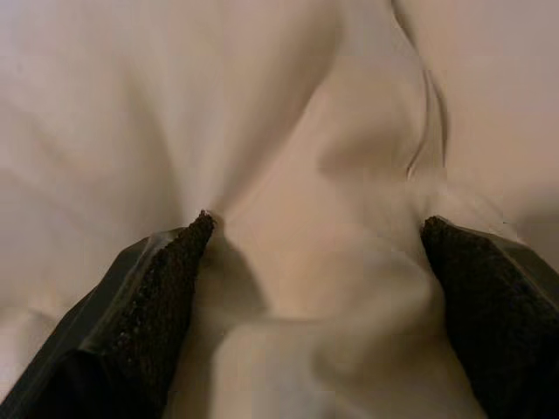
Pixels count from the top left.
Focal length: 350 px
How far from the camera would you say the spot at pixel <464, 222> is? 4.0 inches
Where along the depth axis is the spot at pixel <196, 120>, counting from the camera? 4.2 inches
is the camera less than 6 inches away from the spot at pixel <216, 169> yes
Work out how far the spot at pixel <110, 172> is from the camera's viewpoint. 4.0 inches
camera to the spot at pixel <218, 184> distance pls 4.2 inches
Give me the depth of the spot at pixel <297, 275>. 3.5 inches
